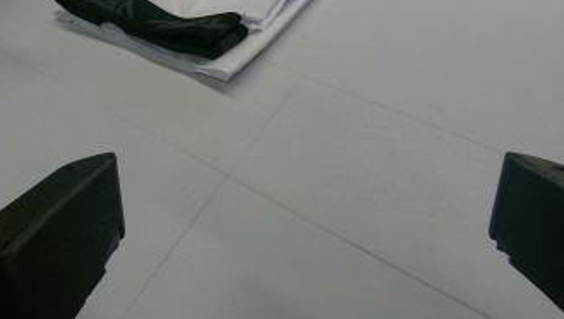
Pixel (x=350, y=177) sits 0.22m from the camera.
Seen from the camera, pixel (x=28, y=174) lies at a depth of 0.23m.
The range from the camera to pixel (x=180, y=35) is 0.25m.
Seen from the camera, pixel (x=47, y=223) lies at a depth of 0.06m.
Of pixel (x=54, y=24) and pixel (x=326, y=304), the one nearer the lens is pixel (x=326, y=304).
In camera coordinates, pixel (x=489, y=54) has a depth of 0.26m.
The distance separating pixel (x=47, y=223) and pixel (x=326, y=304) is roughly 0.15m.
